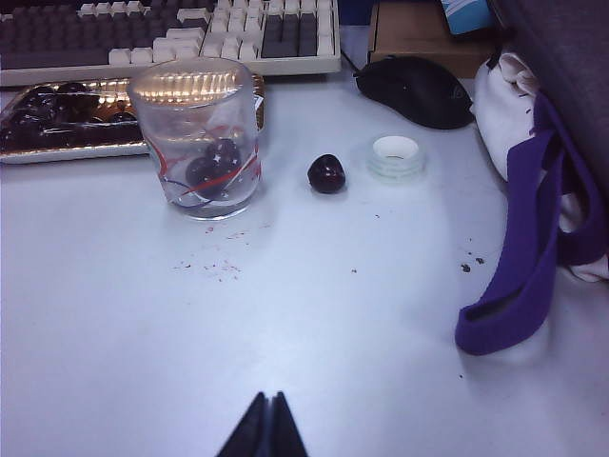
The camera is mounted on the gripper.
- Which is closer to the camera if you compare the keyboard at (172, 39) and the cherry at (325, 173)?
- The cherry
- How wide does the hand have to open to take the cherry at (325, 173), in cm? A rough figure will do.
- 3 centimetres
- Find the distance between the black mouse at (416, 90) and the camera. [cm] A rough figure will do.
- 40 centimetres
